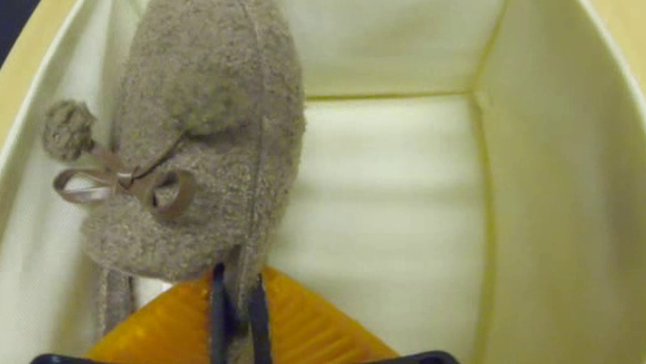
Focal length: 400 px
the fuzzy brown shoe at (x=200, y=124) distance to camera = 12.3 centimeters
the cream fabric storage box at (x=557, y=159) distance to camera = 14.6 centimeters
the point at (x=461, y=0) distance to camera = 15.3 centimeters
